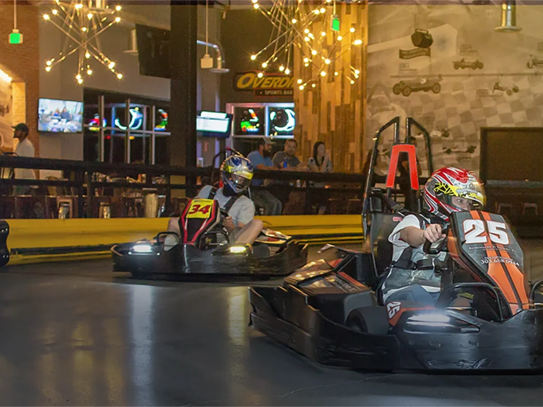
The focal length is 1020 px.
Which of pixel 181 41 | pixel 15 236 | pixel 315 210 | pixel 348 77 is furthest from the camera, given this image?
pixel 348 77

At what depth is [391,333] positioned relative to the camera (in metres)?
4.77

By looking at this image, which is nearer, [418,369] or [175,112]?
[418,369]

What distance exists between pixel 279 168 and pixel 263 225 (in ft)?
24.1

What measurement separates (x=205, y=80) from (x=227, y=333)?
25.0 meters

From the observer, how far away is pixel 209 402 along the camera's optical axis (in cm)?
416

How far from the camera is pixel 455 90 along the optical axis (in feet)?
71.7

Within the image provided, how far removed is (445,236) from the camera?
5.53 m

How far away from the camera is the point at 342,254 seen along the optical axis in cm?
630

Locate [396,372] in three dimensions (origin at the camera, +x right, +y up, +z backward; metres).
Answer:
(0.61, -0.83, -4.98)

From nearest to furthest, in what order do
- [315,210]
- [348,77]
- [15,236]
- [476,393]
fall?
[476,393]
[15,236]
[315,210]
[348,77]

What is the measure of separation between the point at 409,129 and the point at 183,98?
867cm

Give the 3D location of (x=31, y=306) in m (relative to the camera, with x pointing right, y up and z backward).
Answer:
(-1.73, -0.74, -7.31)

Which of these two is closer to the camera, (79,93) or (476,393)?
(476,393)

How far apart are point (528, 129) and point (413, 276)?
1650 cm

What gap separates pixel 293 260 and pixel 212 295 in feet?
6.25

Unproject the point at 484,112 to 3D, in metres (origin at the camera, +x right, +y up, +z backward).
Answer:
(4.54, 1.94, -21.70)

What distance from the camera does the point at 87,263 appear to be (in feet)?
37.6

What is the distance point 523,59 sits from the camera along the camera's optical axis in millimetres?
21374

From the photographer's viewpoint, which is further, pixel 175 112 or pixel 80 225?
pixel 175 112

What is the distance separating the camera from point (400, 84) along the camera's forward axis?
22.3 meters

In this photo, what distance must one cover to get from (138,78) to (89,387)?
2426 cm

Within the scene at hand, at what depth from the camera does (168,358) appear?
17.1ft
